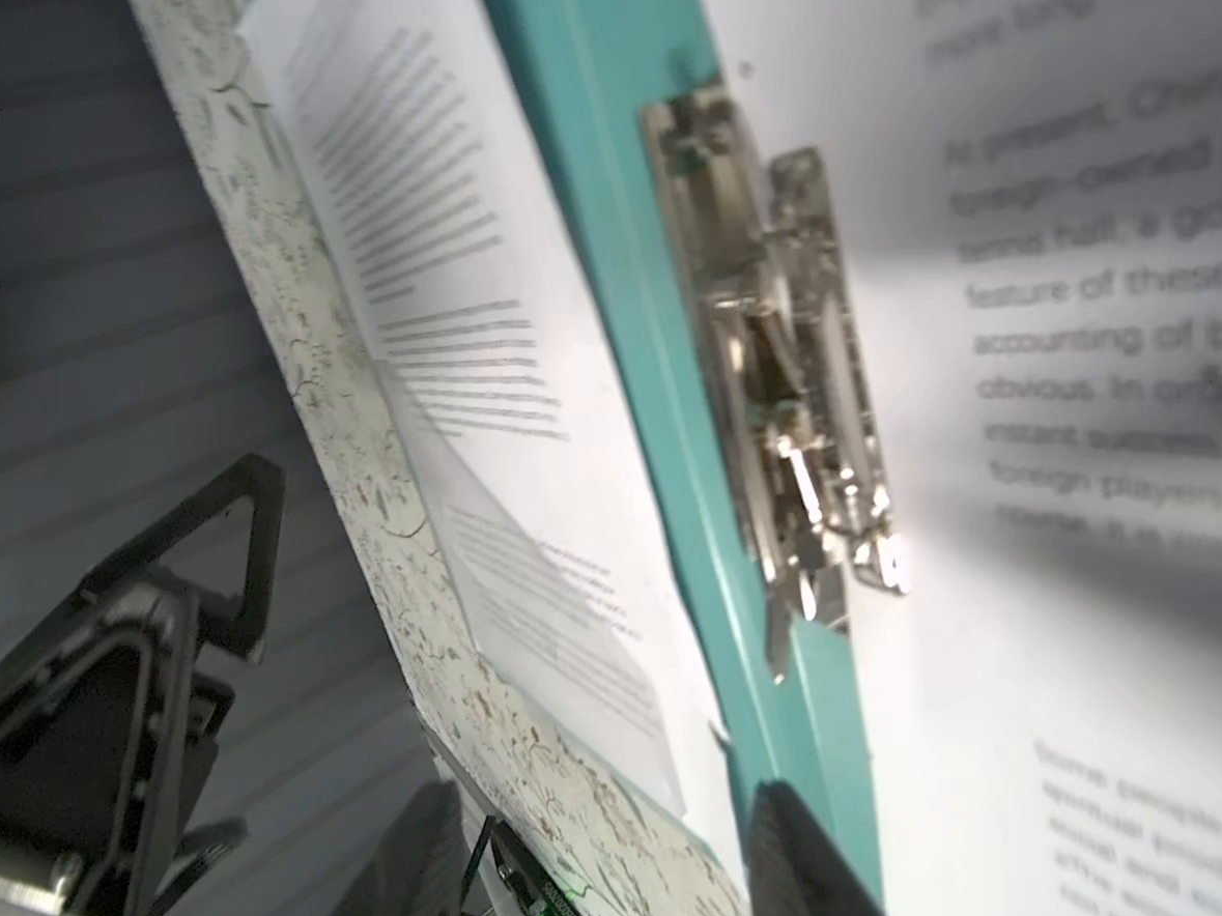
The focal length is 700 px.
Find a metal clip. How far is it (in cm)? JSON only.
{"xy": [758, 250], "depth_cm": 11.5}
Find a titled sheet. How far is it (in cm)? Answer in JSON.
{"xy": [1206, 90], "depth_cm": 6.5}
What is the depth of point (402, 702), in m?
0.711
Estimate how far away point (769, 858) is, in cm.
8.7
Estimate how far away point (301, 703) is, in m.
0.657
